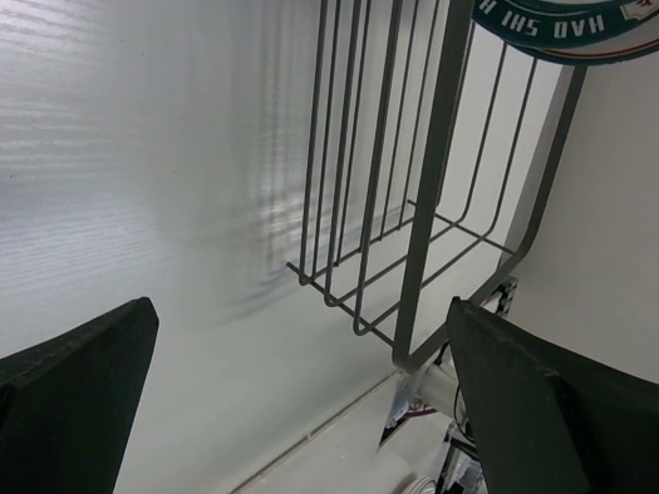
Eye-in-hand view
A string stretched from the spot at pixel 42,251 to the spot at pixel 624,97 would measure one hundred two centimetres.
The extra depth of the spot at pixel 624,97 over the spot at pixel 497,34 is fifty-seven centimetres.
Between the spot at pixel 552,218 and the spot at pixel 97,99, the one closer to the camera is the spot at pixel 97,99.
The straight-line distance between the spot at pixel 148,54 and the spot at pixel 497,34 is twenty-five centimetres.
The Euclidean distance from the spot at pixel 552,218 to the spot at pixel 97,99 measures ninety-nine centimetres.
Judging by eye, the spot at pixel 432,292 is sixty-two centimetres from the camera.
